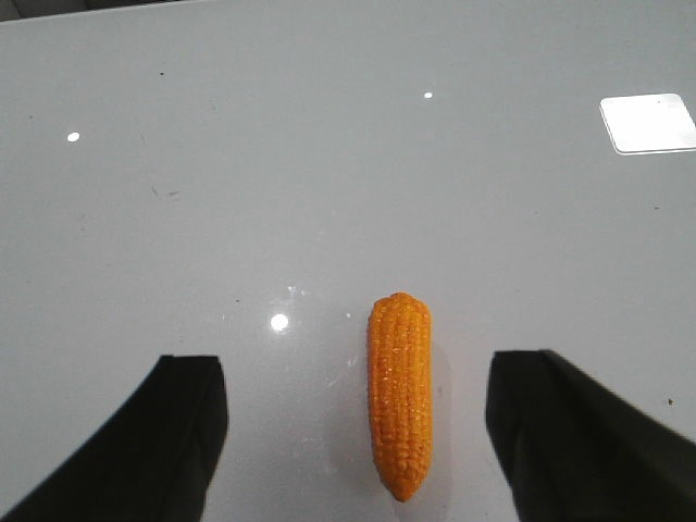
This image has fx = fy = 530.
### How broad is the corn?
1.6 inches

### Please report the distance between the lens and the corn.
13.4 inches

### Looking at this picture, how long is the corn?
5.3 inches

